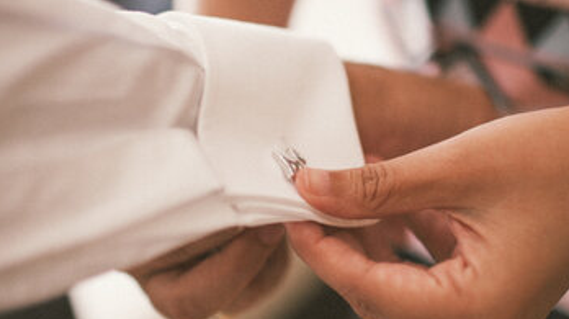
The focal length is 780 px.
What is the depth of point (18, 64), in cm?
23.9
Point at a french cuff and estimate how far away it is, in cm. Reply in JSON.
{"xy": [270, 115], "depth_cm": 32.0}
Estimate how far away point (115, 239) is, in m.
0.260
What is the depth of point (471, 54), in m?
0.410
